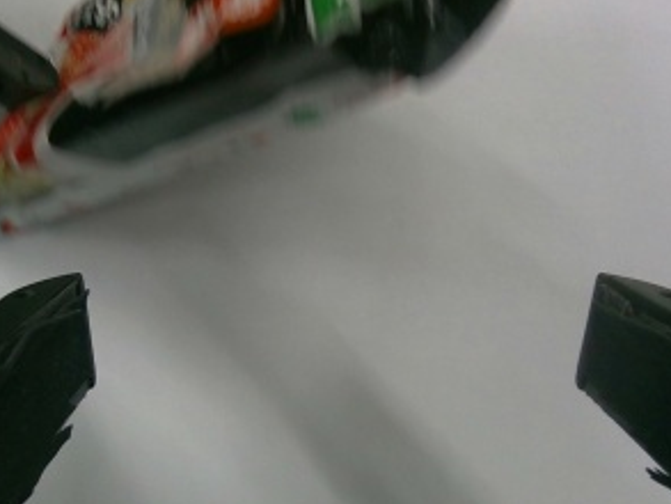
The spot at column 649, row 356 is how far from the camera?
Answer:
around 78mm
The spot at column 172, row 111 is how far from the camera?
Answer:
around 113mm
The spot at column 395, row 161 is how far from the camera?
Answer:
around 205mm
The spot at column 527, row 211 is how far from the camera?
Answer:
around 196mm
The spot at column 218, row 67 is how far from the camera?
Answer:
around 102mm
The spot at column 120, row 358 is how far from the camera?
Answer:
around 158mm
